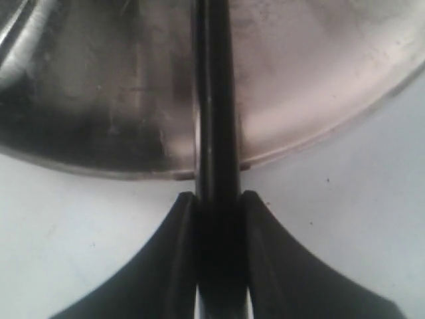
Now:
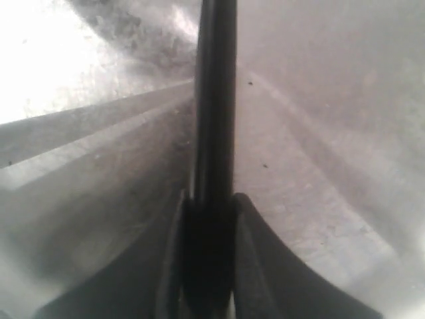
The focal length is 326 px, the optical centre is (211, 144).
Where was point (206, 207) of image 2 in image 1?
moved
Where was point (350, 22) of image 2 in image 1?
out of view
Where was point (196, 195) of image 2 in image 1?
moved
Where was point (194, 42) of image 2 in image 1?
out of view
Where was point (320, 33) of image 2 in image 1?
out of view
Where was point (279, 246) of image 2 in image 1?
on the gripper
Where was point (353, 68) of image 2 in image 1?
out of view
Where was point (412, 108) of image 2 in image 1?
out of view
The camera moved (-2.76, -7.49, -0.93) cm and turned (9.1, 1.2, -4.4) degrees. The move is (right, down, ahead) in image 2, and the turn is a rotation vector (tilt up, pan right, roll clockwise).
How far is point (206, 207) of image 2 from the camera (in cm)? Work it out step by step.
In image 1: it moved, so can't triangulate
Depth by eye ≈ 11.0 cm
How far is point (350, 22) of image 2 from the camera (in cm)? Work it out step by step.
In image 1: out of view, so can't triangulate
Depth by eye ≈ 14.1 cm
